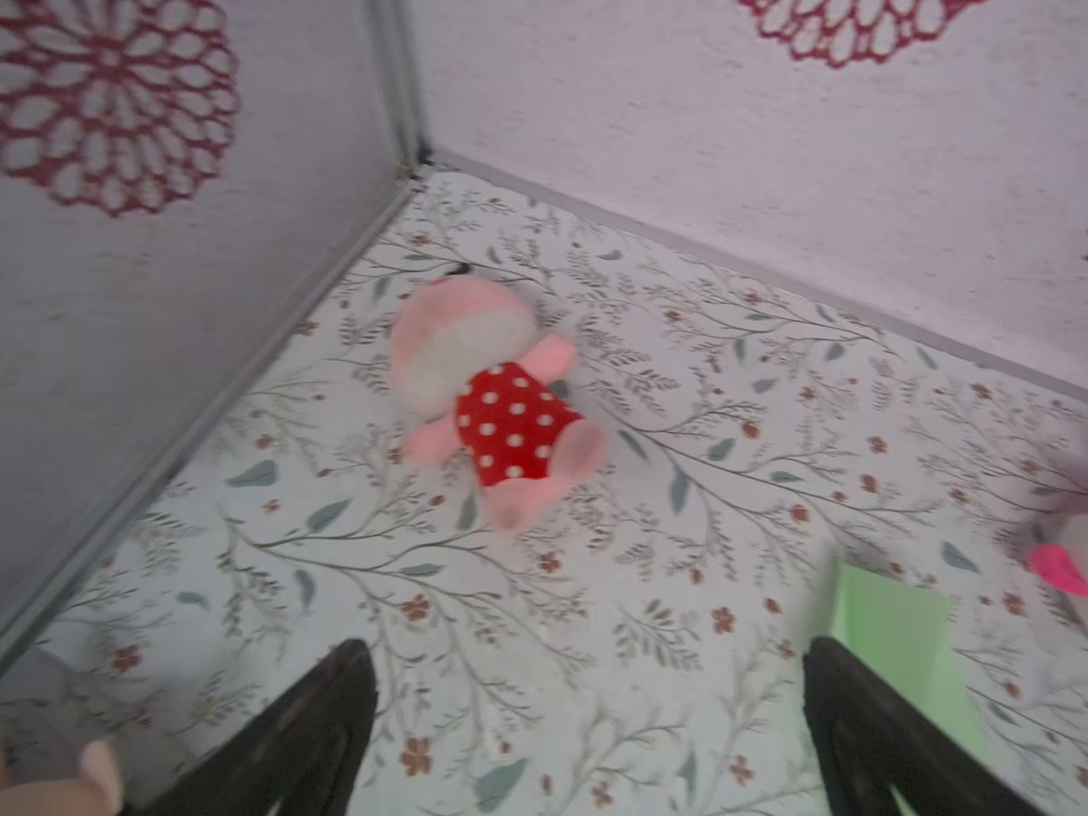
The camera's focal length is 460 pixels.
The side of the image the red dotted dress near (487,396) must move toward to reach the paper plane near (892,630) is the right.
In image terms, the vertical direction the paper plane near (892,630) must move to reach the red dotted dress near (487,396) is up.
